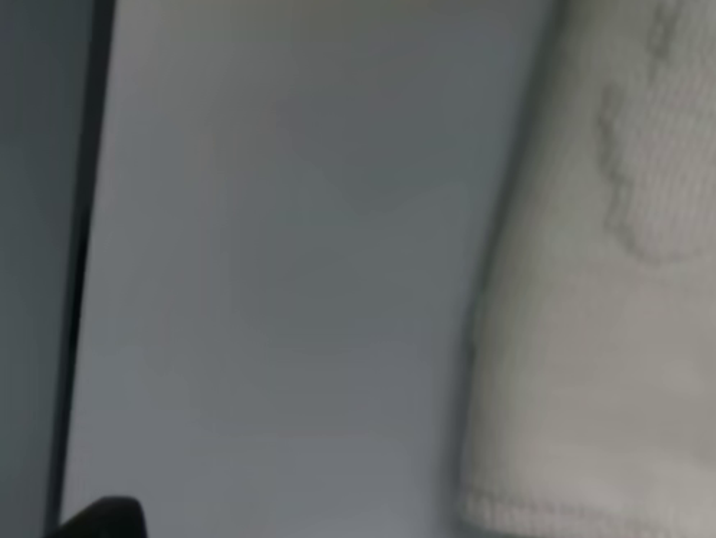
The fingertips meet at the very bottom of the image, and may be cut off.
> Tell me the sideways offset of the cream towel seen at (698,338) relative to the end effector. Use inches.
right: 1.7 inches
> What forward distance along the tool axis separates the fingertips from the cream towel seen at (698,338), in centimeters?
4.7 centimeters
